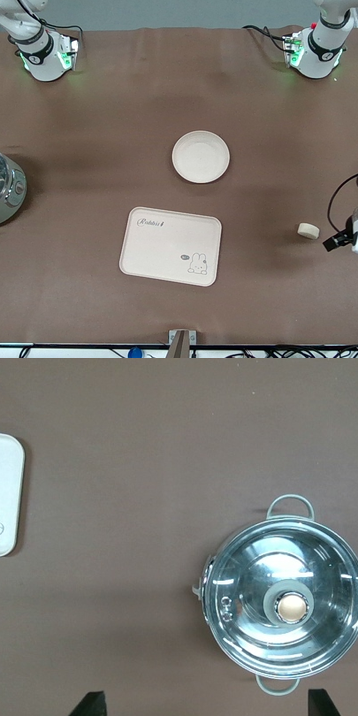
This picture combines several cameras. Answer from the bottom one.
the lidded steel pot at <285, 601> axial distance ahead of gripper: 293 millimetres
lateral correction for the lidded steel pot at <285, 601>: right: 87 millimetres
